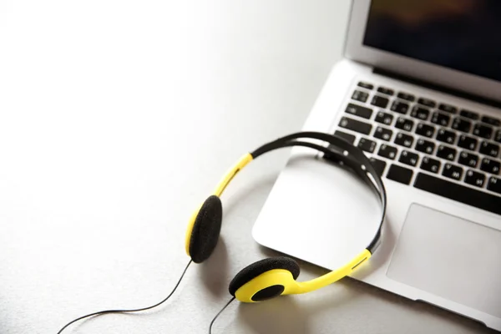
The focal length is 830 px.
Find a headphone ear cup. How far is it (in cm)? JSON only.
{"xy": [261, 270], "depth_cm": 62.5}
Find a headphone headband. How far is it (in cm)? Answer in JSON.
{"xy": [280, 269], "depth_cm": 62.9}
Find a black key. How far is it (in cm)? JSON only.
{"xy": [355, 125], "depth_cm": 74.9}
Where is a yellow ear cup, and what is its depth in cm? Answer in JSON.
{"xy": [265, 280], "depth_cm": 62.4}
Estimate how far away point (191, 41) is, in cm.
84.6
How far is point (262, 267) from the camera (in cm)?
62.4
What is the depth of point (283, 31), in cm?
85.6
